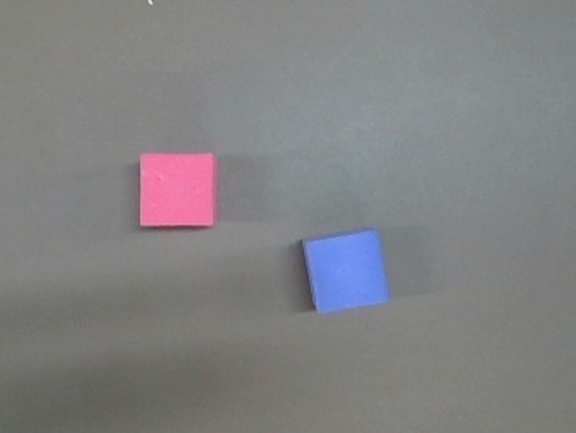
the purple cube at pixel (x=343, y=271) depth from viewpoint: 0.536 m
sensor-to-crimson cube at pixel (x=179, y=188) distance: 0.534 m
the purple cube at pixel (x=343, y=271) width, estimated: 0.062 m
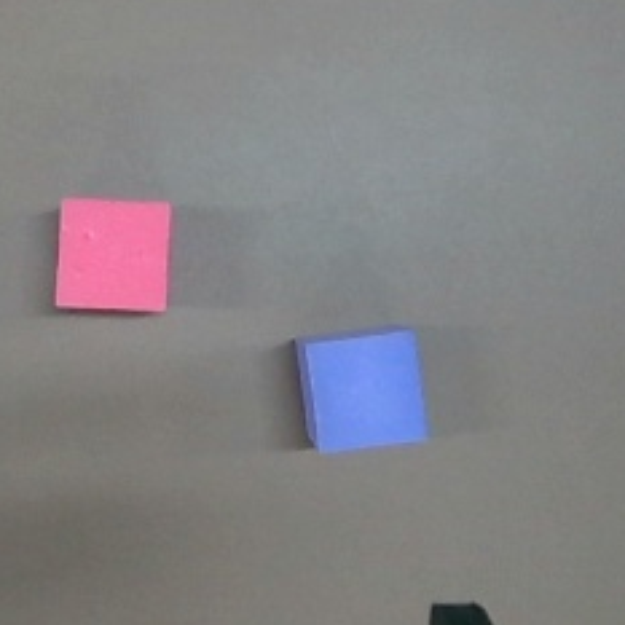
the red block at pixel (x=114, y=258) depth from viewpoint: 0.559 m
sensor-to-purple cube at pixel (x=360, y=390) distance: 0.558 m
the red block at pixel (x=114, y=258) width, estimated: 0.060 m
